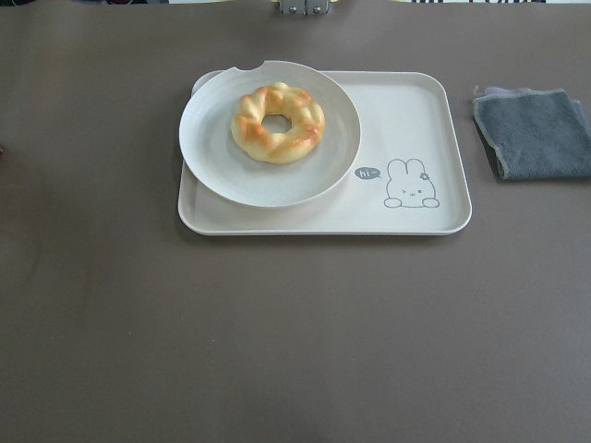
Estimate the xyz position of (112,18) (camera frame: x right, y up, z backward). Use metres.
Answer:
(-0.251, 0.280, -0.585)

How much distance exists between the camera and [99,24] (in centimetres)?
57.9

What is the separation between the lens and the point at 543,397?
378 mm

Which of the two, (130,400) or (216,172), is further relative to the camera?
(216,172)

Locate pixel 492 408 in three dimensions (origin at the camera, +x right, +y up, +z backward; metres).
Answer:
(0.171, -0.161, -0.374)

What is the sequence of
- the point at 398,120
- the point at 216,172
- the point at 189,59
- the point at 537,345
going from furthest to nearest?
1. the point at 189,59
2. the point at 398,120
3. the point at 216,172
4. the point at 537,345

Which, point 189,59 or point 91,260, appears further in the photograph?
point 189,59

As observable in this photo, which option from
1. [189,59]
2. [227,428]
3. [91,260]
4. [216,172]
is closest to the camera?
[227,428]

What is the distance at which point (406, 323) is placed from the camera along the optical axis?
0.406 meters

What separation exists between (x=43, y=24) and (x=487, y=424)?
0.703m

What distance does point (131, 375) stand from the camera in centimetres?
38.0

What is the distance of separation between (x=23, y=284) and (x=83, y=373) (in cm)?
11.1

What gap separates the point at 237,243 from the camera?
1.440 feet

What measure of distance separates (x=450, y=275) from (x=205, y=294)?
0.242 m

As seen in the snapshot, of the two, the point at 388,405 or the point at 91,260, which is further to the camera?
the point at 91,260

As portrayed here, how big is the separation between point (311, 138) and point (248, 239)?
130mm

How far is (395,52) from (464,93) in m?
0.107

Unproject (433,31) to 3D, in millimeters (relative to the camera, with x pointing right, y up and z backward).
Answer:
(189, 264, -589)

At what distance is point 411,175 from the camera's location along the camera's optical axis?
1.577 ft

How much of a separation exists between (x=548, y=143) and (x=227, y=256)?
38.8cm

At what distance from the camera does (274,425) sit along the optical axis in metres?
0.364

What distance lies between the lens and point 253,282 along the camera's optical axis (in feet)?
1.380

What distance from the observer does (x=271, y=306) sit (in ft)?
1.346
